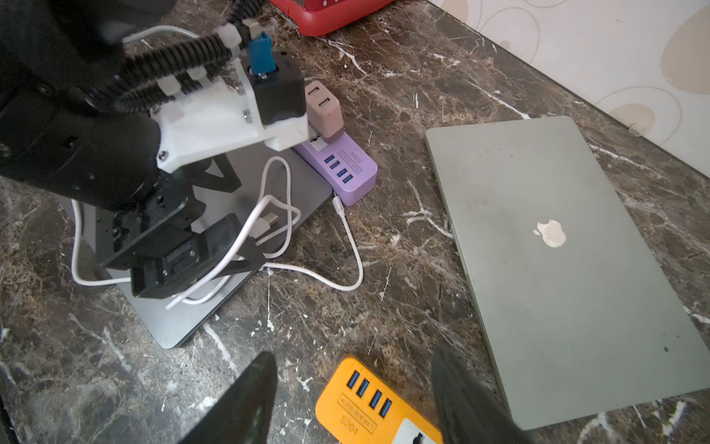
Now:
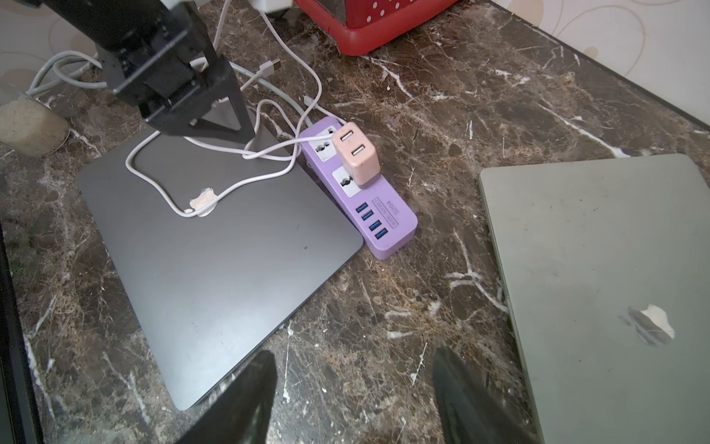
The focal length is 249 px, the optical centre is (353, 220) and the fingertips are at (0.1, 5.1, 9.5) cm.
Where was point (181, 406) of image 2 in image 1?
[165, 345]
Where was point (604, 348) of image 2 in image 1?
[522, 252]
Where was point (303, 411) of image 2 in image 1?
[287, 335]
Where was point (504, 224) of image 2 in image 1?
[446, 169]
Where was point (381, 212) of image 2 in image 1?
[346, 161]
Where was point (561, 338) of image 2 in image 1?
[491, 249]
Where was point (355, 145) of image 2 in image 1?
[321, 99]
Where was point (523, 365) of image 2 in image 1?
[466, 273]
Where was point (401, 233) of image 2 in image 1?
[365, 177]
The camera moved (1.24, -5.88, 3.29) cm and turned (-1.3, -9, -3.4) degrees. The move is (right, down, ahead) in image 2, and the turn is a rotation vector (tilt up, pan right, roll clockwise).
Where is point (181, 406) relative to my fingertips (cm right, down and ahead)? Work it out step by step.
Match in image 1: (165, 345)
Lens distortion: small
With the camera's turn undone = (165, 345) rotated by (1.3, 9, 3.4) degrees = (216, 317)
Parallax in y = 317 - 406 = -89 px
Pixels from centre = 317 - 220 = 97 px
Depth = (focal length × move down - pixels from centre × move ahead) / parallax = (249 × (-5.88) - 97 × 3.29) / (-89) = (-1464.12 - 319.13) / (-89) = -1783.25 / (-89) = 20.0 cm
Right of the camera ≈ -13.9 cm
Down from the camera ≈ 14.0 cm
Offset = (right, down, depth) - fingertips = (-13.9, 14.0, 20.0) - (0.1, 5.1, 9.5) = (-14.0, 8.9, 10.5) cm
Between the fingers? no
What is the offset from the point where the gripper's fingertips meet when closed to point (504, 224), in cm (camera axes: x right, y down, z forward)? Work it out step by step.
Match in image 1: (446, 169)
Lens distortion: small, but non-square pixels can throw off triangulation
Depth ≈ 24.5 cm
Right of the camera = (x - centre x) × depth / focal length = (504 - 353) × 24.5 / 249 = 14.9 cm
Down from the camera = (y - centre y) × depth / focal length = (224 - 220) × 24.5 / 249 = 0.4 cm
Offset = (right, down, depth) - fingertips = (14.9, 0.4, 24.5) - (0.1, 5.1, 9.5) = (14.8, -4.7, 15.0) cm
Between the fingers? no
